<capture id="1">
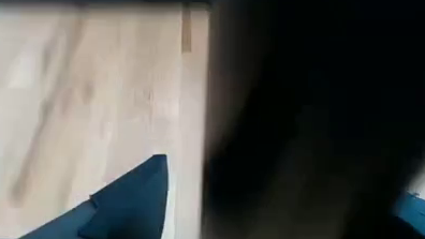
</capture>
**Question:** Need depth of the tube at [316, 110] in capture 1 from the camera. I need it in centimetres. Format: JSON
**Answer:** {"value_cm": 5.9}

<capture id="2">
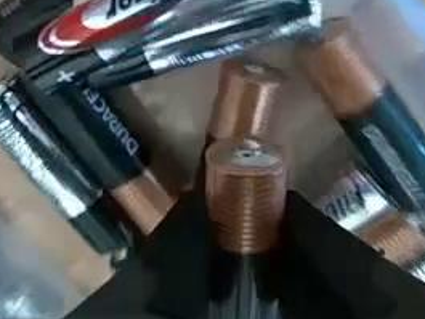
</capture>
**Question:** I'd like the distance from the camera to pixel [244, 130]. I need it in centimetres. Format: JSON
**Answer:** {"value_cm": 10.0}

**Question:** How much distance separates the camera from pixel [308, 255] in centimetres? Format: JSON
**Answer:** {"value_cm": 7.9}

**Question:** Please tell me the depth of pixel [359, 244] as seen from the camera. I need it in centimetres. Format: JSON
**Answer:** {"value_cm": 8.1}

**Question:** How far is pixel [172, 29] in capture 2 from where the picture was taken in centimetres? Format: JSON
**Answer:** {"value_cm": 10.7}

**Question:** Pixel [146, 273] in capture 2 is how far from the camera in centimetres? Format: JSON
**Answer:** {"value_cm": 7.0}

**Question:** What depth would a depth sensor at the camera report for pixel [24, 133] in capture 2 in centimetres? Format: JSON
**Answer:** {"value_cm": 12.0}

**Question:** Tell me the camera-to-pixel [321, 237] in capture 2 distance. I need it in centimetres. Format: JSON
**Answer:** {"value_cm": 8.4}

